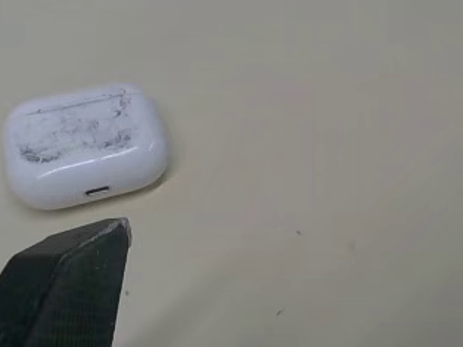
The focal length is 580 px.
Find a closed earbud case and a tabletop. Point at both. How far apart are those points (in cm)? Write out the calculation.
Closed earbud case: at (84, 145), depth ≈ 19.1 cm
Tabletop: at (329, 276), depth ≈ 18.6 cm
Offset across the image ≈ 9.1 cm
Depth offset = 19.1 − 18.6 = 0.5 cm
Distance = √(offset across the image² + depth offset²) = √(9.1² + 0.5²) = 9.1 cm
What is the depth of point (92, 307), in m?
0.083
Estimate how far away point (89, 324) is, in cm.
8.1
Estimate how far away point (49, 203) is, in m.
0.190
